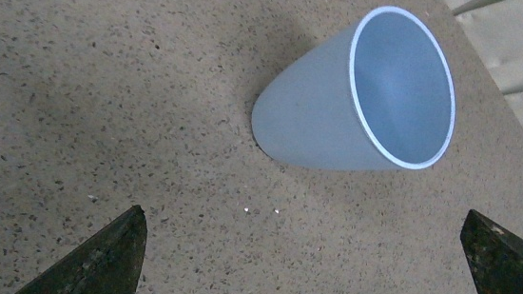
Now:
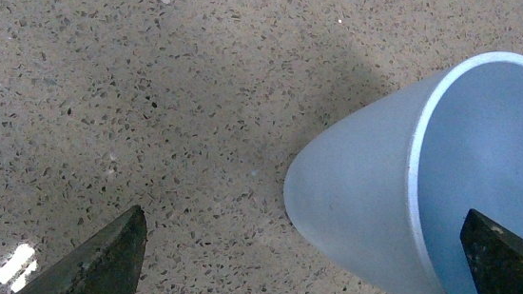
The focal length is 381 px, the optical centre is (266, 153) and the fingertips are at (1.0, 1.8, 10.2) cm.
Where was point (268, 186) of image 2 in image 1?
[240, 116]
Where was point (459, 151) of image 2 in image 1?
[373, 81]
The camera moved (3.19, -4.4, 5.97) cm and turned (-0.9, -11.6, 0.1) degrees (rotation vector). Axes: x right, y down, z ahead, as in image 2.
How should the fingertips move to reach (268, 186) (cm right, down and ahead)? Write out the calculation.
Same point in image 1: (240, 116)
Lens distortion: small
With the camera's turn undone = (240, 116) rotated by (0.9, 11.6, -0.1) degrees = (317, 110)
Shift in y = 110 - 186 = -76 px
Pixels from centre = 110 - 153 = -43 px
Depth = (focal length * move down - pixels from centre * move ahead) / shift = (381 * (-4.4) - (-43) * 5.97) / (-76) = (-1676.4 - (-256.71)) / (-76) = -1419.69 / (-76) = 18.7 cm
Right of the camera = (x - centre x) * depth / focal length = (268 - 266) * 18.7 / 381 = 0.1 cm
Down from the camera = (y - centre y) * depth / focal length = (186 - 153) * 18.7 / 381 = 1.6 cm
Offset = (right, down, depth) - fingertips = (0.1, 1.6, 18.7) - (1.0, 1.8, 10.2) = (-0.9, -0.2, 8.5) cm
Between the fingers? no
